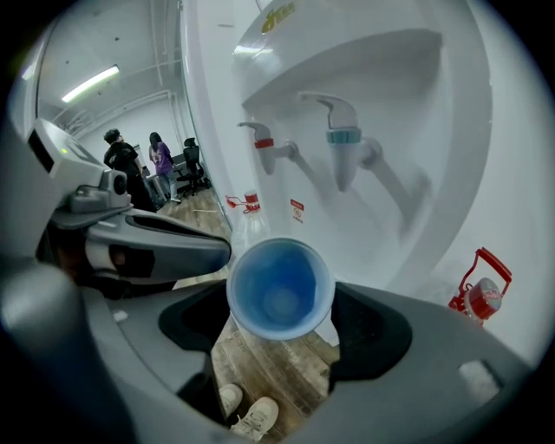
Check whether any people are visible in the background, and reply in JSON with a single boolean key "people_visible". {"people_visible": true}
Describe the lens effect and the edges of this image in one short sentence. The view has wide fisheye distortion, with dark, blacked-out corners.
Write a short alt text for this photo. Gripper holding a blue cup by a water dispenser
What's the length of the vector from the point at (204, 189) to the cup located at (280, 288) (mm)? Digits only. 3111
